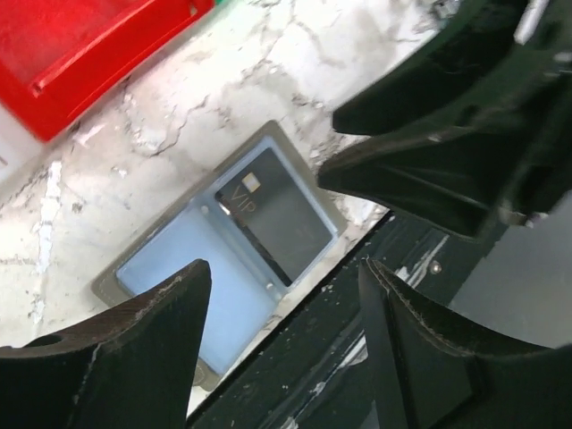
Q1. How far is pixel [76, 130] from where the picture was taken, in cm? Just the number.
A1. 21.7

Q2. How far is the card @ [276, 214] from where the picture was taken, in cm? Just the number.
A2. 26.9

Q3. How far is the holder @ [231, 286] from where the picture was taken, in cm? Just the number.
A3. 24.9

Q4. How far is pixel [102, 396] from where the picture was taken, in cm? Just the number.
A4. 6.6

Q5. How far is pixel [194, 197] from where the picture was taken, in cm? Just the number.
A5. 24.3

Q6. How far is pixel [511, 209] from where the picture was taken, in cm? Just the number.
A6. 16.2

